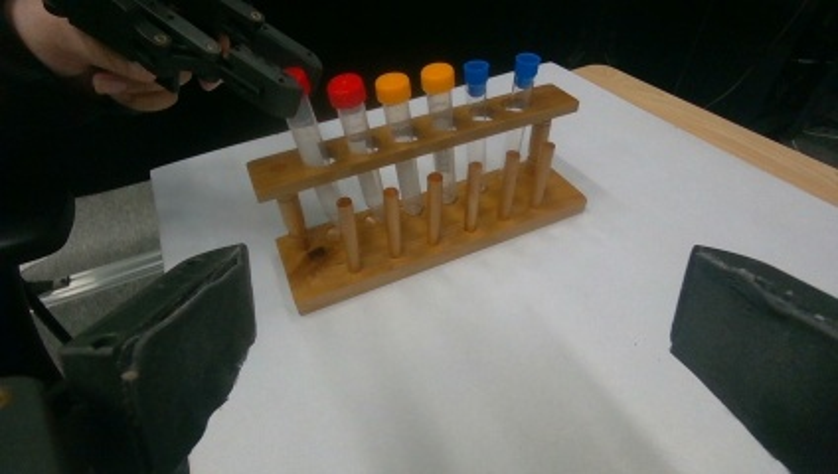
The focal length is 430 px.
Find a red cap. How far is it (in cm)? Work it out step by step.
Position in the image: (344, 89)
Endpoints: (329, 90), (364, 90)
Size in the image = 364 − 329 = 35 px
True size ≈ 2.0 cm
Depth = focal length × true size ÷ size in the image = 430 × 2.0 ÷ 35 = 24.6 cm
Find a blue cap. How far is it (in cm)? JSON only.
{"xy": [475, 68], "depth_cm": 28.5}
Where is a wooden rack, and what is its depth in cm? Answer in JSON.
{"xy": [344, 259], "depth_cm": 30.5}
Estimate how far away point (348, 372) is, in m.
0.258
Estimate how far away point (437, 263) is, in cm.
31.6
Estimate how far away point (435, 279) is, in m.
0.309
